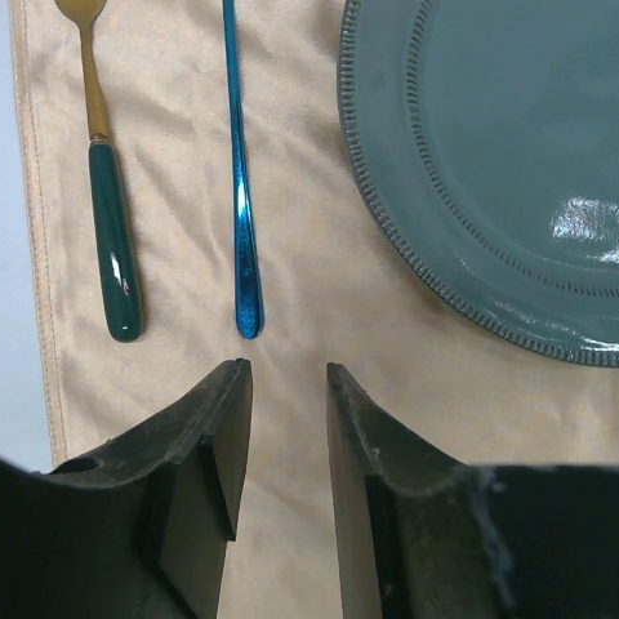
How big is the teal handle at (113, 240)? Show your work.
Actual size ≈ 8.1 cm
Edge pixels: (99, 142), (128, 340)
Apparent size = sqrt((128 - 99)^2 + (340 - 142)^2) = 200 px
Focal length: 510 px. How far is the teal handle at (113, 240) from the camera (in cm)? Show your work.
Distance = focal length * actual size / apparent size = 510 * 8.1 / 200 = 20.7 cm
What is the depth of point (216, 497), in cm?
9.3
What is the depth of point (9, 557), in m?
0.036
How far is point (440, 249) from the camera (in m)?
0.190
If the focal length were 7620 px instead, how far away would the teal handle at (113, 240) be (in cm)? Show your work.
Distance = focal length * actual size / apparent size = 7620 * 8.1 / 200 = 308.6 cm
